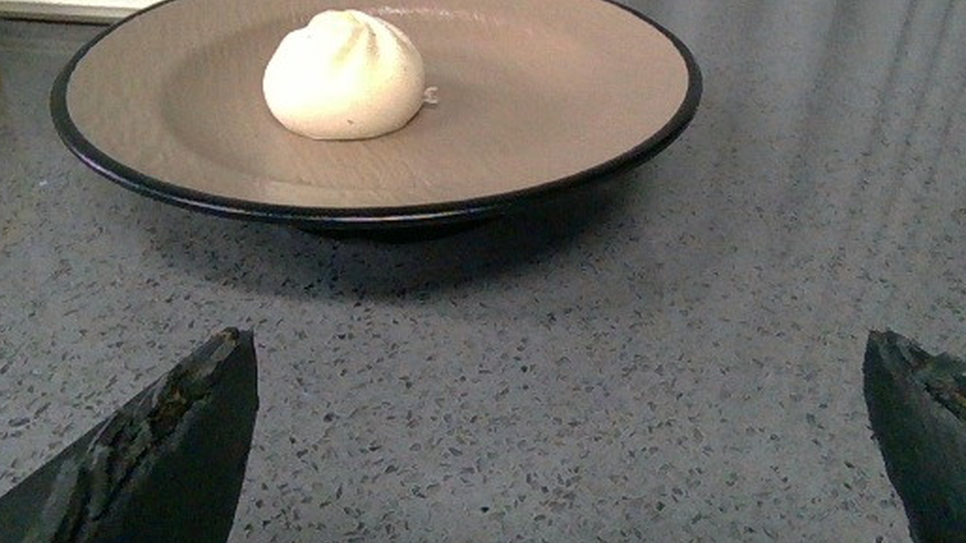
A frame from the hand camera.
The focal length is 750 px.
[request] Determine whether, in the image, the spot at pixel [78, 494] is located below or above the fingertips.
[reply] below
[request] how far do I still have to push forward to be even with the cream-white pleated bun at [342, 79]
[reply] 15.9 cm
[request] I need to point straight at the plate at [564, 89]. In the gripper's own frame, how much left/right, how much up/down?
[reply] 2.3 cm to the right, 4.6 cm down
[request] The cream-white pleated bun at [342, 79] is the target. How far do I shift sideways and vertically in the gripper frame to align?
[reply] 5.6 cm to the left, 2.6 cm down
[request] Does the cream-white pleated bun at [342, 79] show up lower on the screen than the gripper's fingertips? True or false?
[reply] false
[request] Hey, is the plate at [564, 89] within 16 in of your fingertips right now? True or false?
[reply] true
